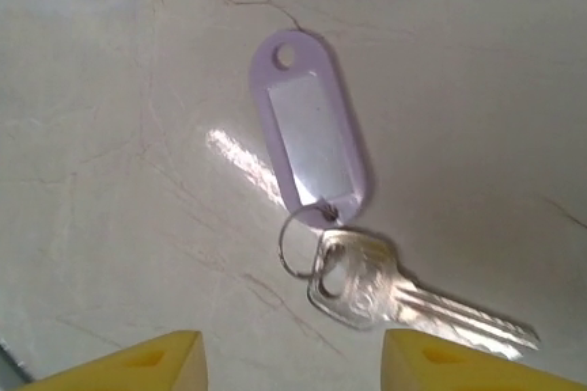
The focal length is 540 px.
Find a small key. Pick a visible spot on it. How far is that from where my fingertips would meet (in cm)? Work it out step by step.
Where the fingertips would meet: at (291, 357), depth ~ 9.3 cm
Small key: at (375, 296), depth ~ 12.8 cm
Ahead = object depth - fingertip depth = 12.8 - 9.3 = 3.5 cm
Right of the fingertips ~ 2.1 cm
Down from the fingertips ~ -0.1 cm
Straight-line distance = sqrt(ahead**2 + right**2 + down**2) = sqrt(3.5**2 + 2.1**2 + (-0.1)**2) = 4.1 cm
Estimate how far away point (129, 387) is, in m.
0.071
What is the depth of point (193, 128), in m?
0.143
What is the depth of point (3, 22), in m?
0.167
